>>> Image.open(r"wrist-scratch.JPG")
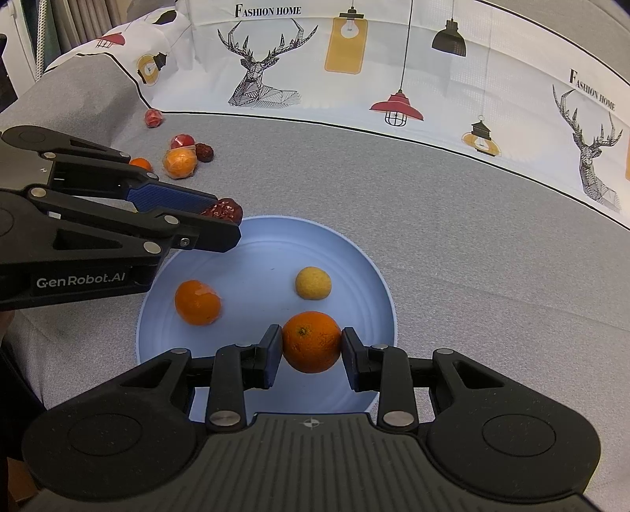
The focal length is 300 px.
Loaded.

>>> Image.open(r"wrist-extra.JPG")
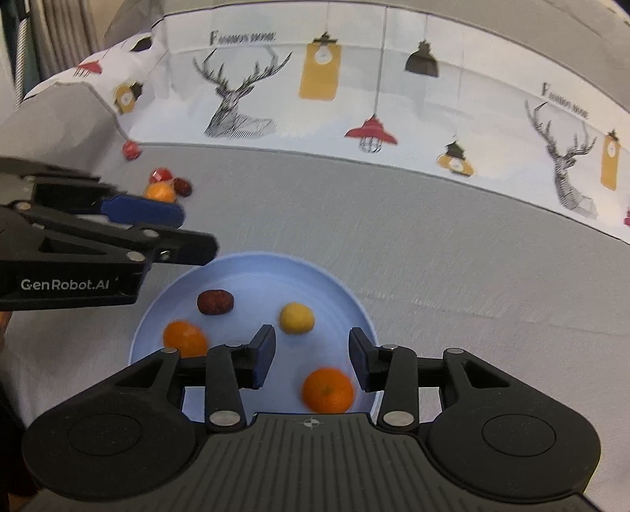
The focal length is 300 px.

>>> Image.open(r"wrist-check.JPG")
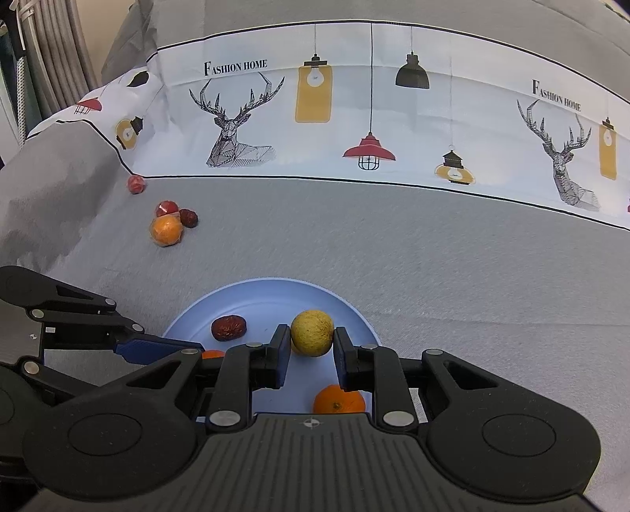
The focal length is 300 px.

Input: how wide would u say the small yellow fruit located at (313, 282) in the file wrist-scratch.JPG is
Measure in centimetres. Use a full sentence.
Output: The true width of the small yellow fruit located at (313, 282) in the file wrist-scratch.JPG is 2.9 centimetres.
